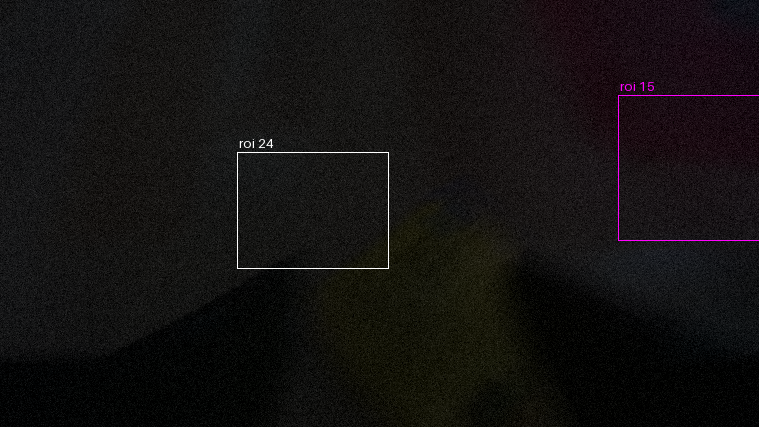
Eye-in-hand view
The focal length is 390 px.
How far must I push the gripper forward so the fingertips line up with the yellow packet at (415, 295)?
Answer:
0.3 in
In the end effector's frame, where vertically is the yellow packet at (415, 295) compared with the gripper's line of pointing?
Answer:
0.5 in down
